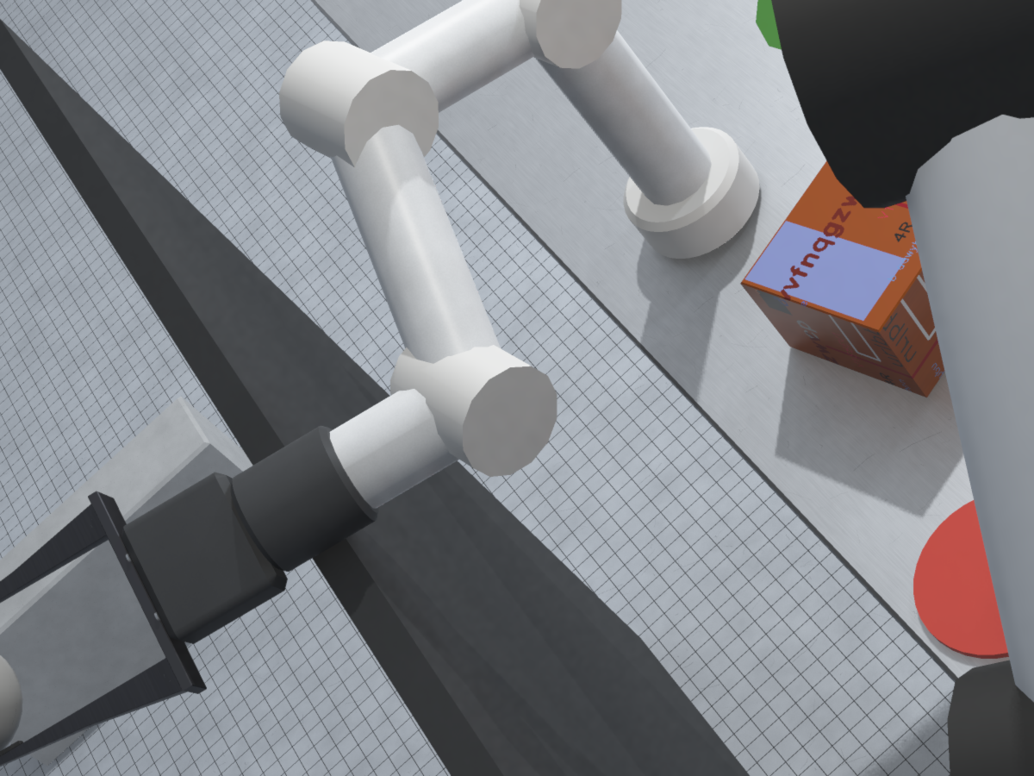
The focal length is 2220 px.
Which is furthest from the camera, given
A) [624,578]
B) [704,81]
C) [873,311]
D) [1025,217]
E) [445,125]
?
[624,578]

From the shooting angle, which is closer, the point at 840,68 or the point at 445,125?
the point at 840,68

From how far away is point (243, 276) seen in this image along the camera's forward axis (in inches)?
65.84

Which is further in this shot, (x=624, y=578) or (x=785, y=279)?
(x=624, y=578)

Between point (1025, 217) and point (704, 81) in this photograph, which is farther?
point (704, 81)

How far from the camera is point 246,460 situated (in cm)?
260.8

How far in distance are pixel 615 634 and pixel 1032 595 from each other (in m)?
1.367

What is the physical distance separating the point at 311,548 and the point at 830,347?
0.982 ft

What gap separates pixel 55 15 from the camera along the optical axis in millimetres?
3631

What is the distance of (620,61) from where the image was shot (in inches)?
47.81

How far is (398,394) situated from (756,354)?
0.777ft

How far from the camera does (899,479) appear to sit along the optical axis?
113.6 centimetres

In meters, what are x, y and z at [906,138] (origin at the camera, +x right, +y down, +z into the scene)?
(0.117, -0.075, 0.669)

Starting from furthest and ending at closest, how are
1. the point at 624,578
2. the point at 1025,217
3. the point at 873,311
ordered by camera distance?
1. the point at 624,578
2. the point at 873,311
3. the point at 1025,217

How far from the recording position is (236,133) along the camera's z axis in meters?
3.164

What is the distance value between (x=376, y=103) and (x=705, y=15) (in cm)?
37.4

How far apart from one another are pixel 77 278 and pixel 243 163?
0.297 metres

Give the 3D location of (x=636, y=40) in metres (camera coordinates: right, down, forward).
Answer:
(0.078, -0.226, 1.445)

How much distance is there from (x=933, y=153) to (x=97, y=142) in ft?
3.145

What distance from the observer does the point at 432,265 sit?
110.0 cm

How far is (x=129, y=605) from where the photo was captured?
255.9 cm

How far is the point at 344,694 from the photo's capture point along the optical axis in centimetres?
244.5

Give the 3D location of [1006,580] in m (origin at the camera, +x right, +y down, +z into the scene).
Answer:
(0.154, 0.061, 0.698)
